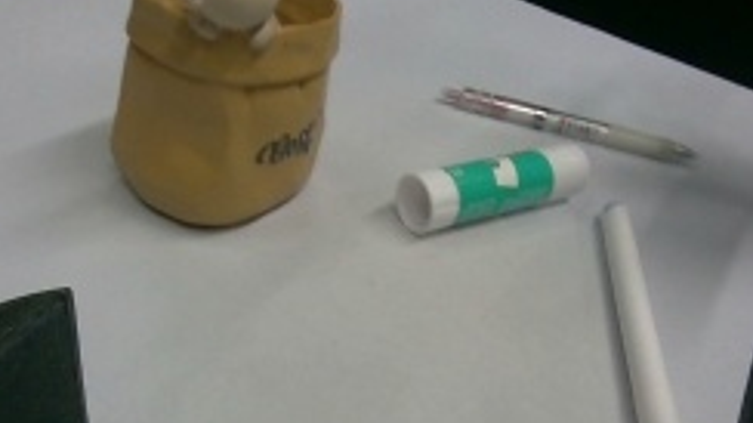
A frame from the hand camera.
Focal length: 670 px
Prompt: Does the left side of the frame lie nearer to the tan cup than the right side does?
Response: yes

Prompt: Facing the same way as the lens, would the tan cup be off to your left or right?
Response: left

